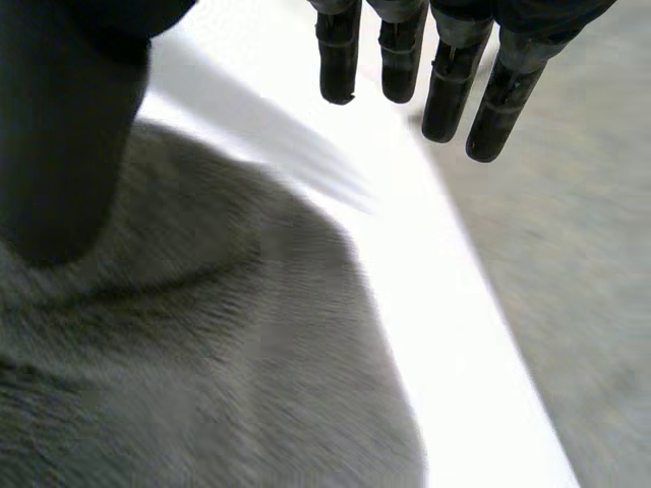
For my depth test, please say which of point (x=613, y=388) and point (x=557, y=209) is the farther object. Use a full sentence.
Of the pair point (x=613, y=388) and point (x=557, y=209), the one farther out is point (x=557, y=209).
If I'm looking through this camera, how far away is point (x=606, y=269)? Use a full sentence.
The distance from the camera to point (x=606, y=269) is 568 millimeters.
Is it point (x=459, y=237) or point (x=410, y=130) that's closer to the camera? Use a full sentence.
Between point (x=459, y=237) and point (x=410, y=130), the one more in the foreground is point (x=459, y=237).
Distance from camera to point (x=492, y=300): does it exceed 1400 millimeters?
Nope
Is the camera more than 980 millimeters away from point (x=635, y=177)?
Nope
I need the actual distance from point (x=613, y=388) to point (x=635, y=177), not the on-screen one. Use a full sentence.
Between point (x=613, y=388) and point (x=635, y=177), the distance is 299 millimeters.
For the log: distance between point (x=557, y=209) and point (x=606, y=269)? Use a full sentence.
The distance from point (x=557, y=209) to point (x=606, y=269) is 117 millimeters.
